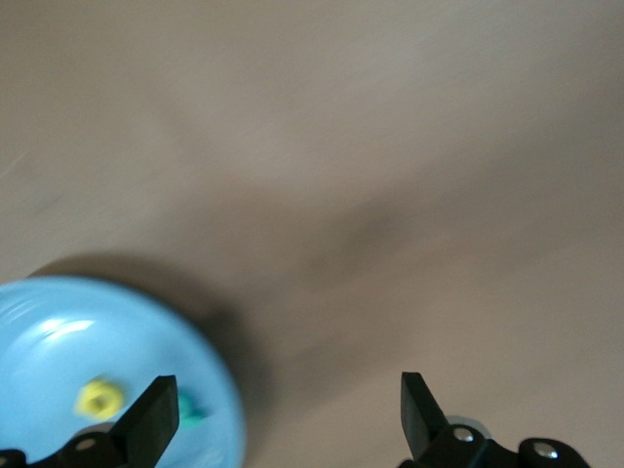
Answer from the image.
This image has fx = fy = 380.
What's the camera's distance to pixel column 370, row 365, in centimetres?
Around 24.3 centimetres.
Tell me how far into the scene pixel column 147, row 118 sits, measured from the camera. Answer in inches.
Around 8.2 inches.
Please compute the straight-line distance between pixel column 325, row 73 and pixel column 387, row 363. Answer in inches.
Around 7.0 inches.
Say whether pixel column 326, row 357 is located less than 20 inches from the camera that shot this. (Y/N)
Y.
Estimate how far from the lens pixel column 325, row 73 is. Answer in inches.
Around 7.9 inches.
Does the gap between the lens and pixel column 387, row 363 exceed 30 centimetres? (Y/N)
N.
